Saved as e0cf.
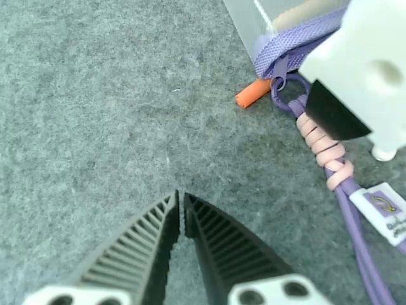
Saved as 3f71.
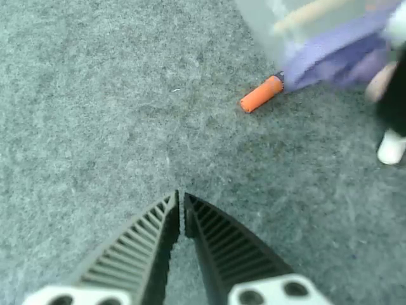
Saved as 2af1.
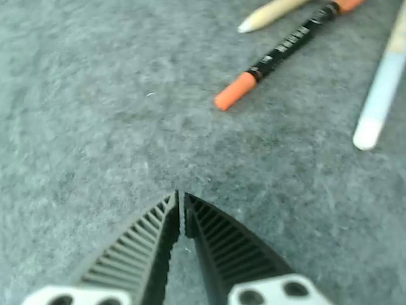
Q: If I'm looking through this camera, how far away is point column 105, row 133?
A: 15.0 centimeters
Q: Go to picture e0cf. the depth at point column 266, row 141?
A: 16.4 centimeters
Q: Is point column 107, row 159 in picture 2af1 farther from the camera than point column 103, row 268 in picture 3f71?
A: yes
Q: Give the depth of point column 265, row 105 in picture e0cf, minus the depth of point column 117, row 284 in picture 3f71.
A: 8.9 centimeters
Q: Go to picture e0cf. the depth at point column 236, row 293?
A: 7.1 centimeters
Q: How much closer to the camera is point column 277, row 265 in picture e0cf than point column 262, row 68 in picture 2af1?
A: 6.7 centimeters
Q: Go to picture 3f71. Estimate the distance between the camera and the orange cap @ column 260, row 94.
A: 18.0 centimeters
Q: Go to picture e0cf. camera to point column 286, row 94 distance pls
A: 16.8 centimeters
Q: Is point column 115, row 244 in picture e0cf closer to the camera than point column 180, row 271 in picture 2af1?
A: yes
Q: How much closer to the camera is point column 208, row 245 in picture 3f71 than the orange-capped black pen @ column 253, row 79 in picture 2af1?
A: 5.5 centimeters
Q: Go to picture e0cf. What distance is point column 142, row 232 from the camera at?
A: 10.2 centimeters
